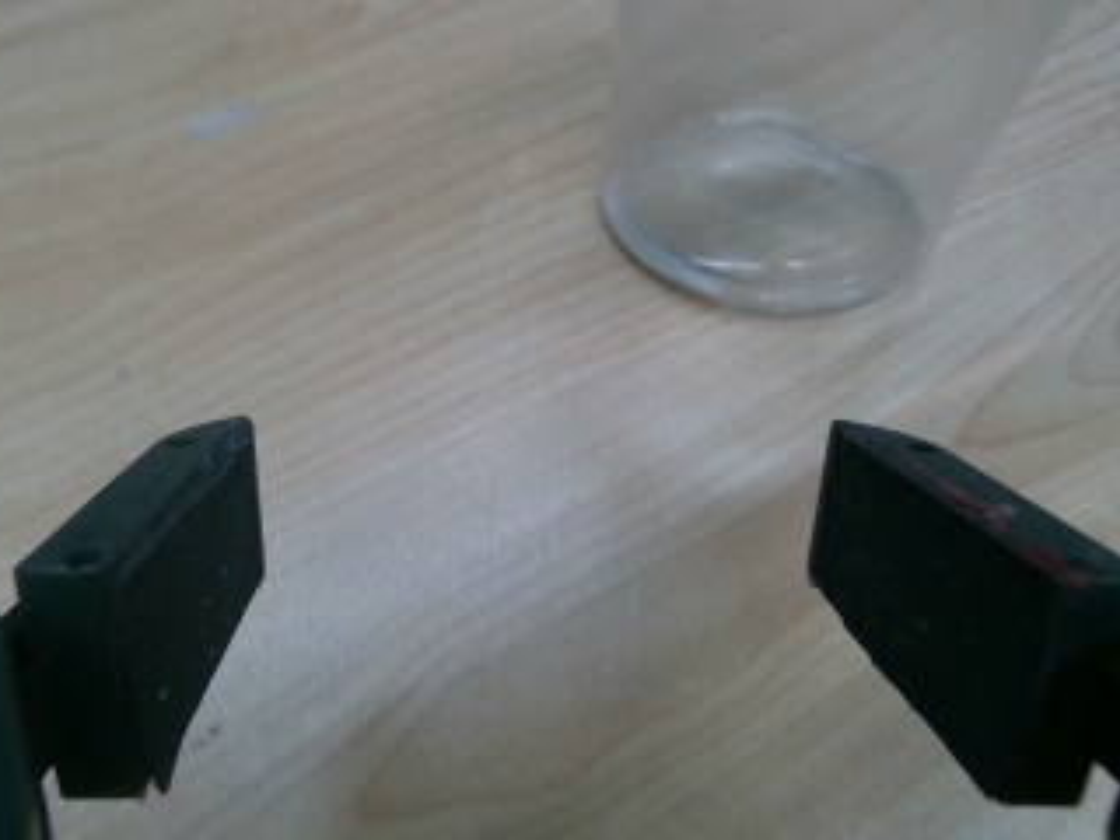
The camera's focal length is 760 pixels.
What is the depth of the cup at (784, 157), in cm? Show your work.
Actual span ≈ 9.6 cm
Edges: (607, 157), (981, 157)
Span in pixels = 981 − 607 = 374 px
Distance = focal length × actual span / span in pixels = 760 × 9.6 / 374 = 19.5 cm
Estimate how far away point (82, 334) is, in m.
0.17
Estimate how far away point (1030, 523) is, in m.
0.07
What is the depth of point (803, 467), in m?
0.15
